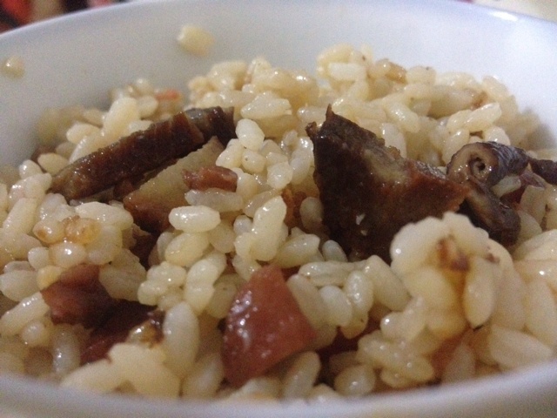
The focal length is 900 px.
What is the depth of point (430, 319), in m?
0.104
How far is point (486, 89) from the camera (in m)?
0.149
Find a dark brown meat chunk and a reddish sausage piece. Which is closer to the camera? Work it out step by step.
Dark brown meat chunk: at (144, 151), depth ≈ 13.2 cm
Reddish sausage piece: at (263, 326), depth ≈ 10.6 cm
Compare the depths: 10.6 < 13.2
Closer to the camera: reddish sausage piece
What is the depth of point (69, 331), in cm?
11.7
